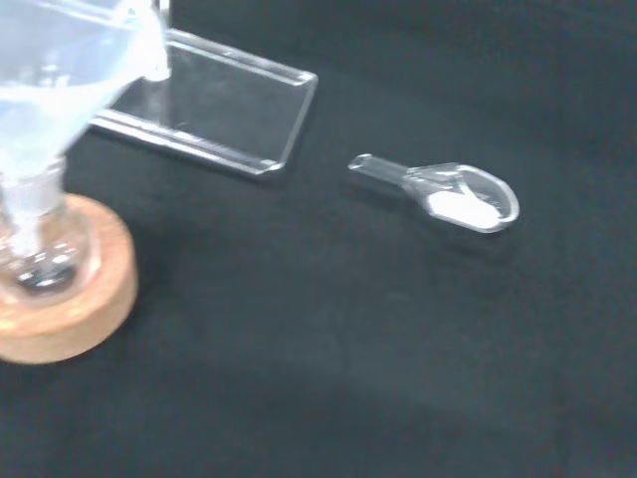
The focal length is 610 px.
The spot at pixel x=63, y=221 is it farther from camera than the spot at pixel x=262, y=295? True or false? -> false
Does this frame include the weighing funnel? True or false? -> true
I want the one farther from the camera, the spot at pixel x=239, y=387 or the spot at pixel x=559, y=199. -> spot at pixel x=559, y=199
